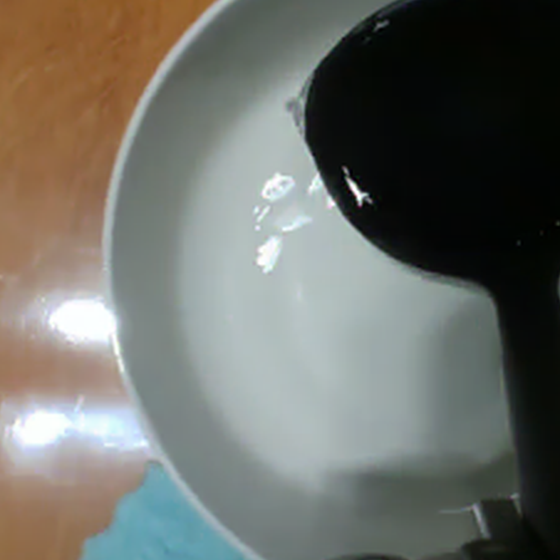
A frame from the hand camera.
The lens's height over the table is 36.5 cm.
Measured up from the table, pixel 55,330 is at 0.0 cm.
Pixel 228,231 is 2.5 cm above the table.
